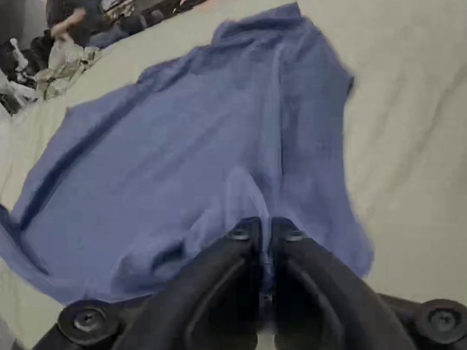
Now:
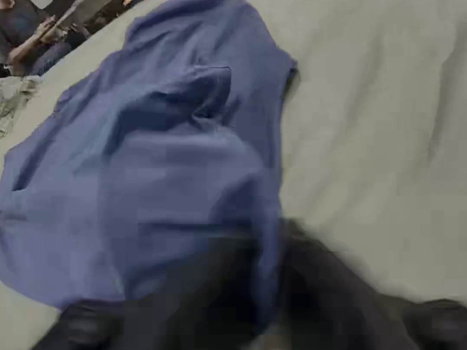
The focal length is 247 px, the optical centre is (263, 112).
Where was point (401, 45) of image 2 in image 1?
[417, 83]
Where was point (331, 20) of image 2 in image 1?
[375, 59]
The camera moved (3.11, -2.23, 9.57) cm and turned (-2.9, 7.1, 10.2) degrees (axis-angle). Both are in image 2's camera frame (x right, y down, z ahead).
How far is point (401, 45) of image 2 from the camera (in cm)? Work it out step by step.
Same point in image 1: (417, 83)
Lens distortion: too large to triangulate
Depth ≈ 14.6 cm
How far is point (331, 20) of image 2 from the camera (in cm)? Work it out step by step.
Same point in image 1: (375, 59)
Lens distortion: too large to triangulate
Depth ≈ 19.3 cm
